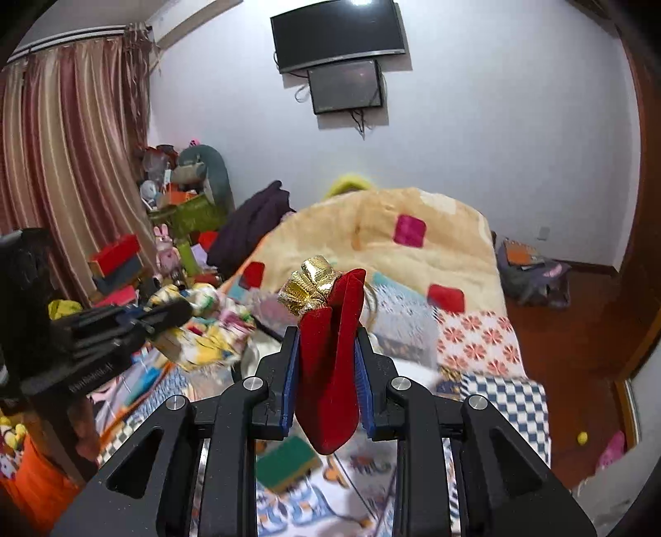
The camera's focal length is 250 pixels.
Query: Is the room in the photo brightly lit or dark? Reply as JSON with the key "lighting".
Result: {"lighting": "bright"}
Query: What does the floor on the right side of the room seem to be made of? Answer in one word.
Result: Wood
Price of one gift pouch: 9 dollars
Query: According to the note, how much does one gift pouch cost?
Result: One gift pouch costs 9 dollars.
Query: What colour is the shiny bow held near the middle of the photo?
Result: Shiny gold
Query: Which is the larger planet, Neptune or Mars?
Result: Neptune is larger than Mars.
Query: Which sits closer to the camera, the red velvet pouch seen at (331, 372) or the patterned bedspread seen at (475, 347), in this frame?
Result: The red velvet pouch.
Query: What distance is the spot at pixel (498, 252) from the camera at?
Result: 1.253 meters.
